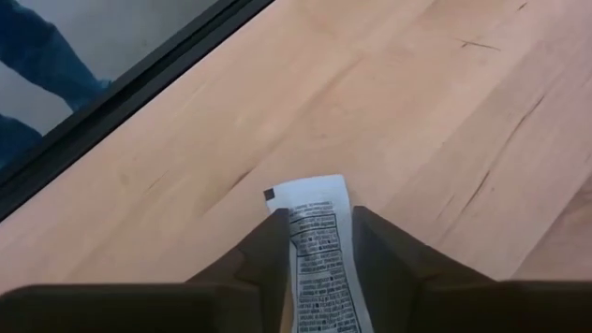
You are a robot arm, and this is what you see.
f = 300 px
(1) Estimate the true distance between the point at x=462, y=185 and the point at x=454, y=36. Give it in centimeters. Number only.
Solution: 6.7
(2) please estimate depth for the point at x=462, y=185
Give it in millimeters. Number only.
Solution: 114
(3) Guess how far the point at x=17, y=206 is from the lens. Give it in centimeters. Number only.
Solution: 12.1
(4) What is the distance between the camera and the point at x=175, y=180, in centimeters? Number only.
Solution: 12.1
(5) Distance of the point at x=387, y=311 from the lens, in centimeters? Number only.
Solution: 7.5
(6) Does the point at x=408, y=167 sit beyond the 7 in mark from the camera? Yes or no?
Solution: no
